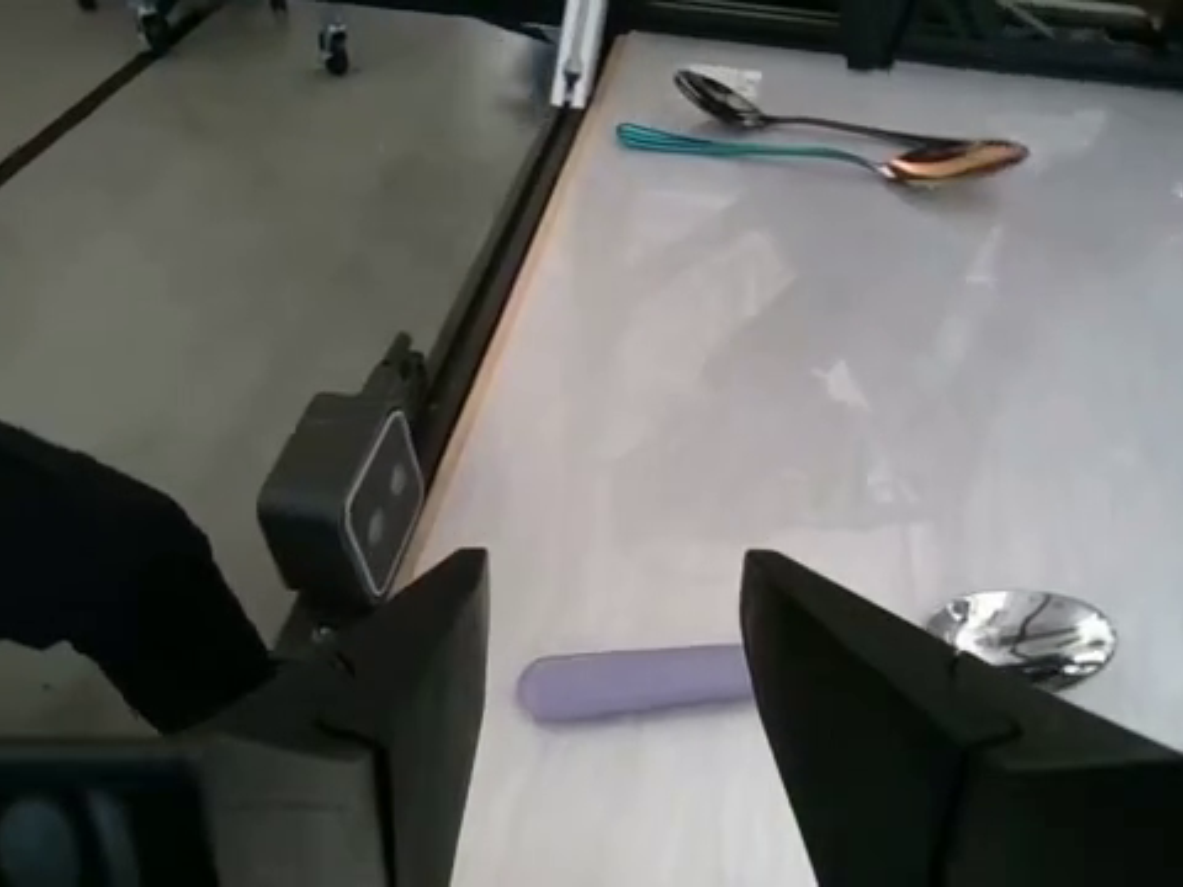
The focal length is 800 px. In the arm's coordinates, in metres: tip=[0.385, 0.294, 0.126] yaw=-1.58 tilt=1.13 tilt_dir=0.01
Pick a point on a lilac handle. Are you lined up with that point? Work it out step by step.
Lilac handle: at (590, 686)
Where the gripper would land if it went straight down: (602, 863)
Offset right in the picture ≈ -0.001 m
Offset up in the picture ≈ 0.043 m
Picture right, in the arm's axes = (cos(yaw), sin(yaw)) = (cos(-1.58), sin(-1.58)) = (-0.009, -1.000)
Picture up, in the arm's axes = (-sin(yaw), cos(yaw)) = (1.000, -0.009)
Move = offset right × picture right + offset up × picture up = -0.001 × (-0.009, -1.000) + 0.043 × (1.000, -0.009) = (0.043, 0.001) m
Goal = tip + move = (0.385, 0.294) + (0.043, 0.001) = (0.428, 0.295) m
Distance to move = √(0.043² + 0.001²) = 0.043 m
Lined up (within 0.02 m)? 0.043 ≥ 0.02, so no
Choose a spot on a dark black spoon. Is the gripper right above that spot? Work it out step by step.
Dark black spoon: at (725, 107)
Where the gripper would land if it went straight down: (602, 863)
Offset right in the picture ≈ 0.084 m
Offset up in the picture ≈ 0.373 m
Picture right, in the arm's axes = (cos(yaw), sin(yaw)) = (cos(-1.58), sin(-1.58)) = (-0.009, -1.000)
Picture up, in the arm's axes = (-sin(yaw), cos(yaw)) = (1.000, -0.009)
Move = offset right × picture right + offset up × picture up = 0.084 × (-0.009, -1.000) + 0.373 × (1.000, -0.009) = (0.372, -0.087) m
Goal = tip + move = (0.385, 0.294) + (0.372, -0.087) = (0.757, 0.207) m
Distance to move = √(0.372² + (-0.087)²) = 0.382 m
Lined up (within 0.02 m)? 0.382 ≥ 0.02, so no
